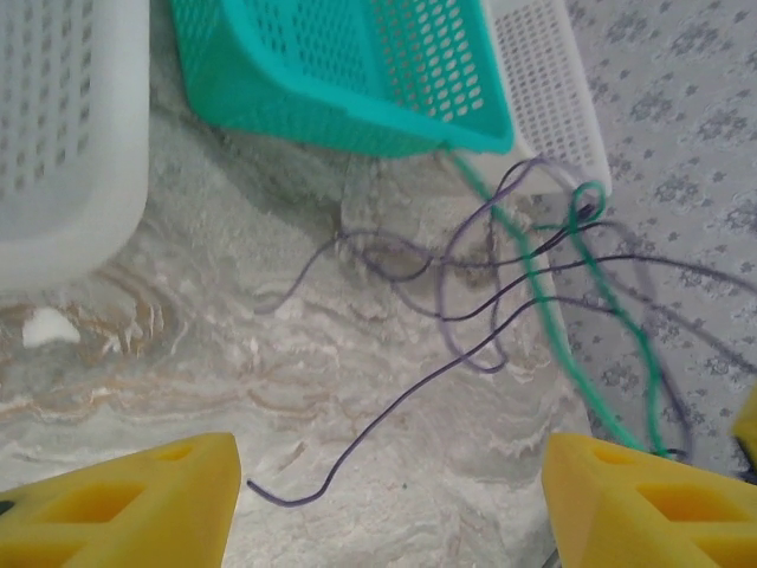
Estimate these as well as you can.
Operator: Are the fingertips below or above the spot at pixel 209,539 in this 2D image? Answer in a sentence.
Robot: In the 2D image, the fingertips are above the spot at pixel 209,539.
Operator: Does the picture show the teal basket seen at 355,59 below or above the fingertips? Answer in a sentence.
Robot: In the picture, the teal basket seen at 355,59 is above the fingertips.
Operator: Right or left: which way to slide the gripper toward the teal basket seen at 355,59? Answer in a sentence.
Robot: To line up with the teal basket seen at 355,59, the gripper must shift left.
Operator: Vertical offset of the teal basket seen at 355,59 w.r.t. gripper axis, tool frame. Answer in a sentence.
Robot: The gripper's vertical error to the teal basket seen at 355,59, expressed in its own frame, is 7.5 cm up.
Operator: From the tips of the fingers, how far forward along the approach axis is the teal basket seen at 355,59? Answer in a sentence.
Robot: Along the gripper's pointing direction, the teal basket seen at 355,59 lies ahead of the fingertips by 39.6 cm.
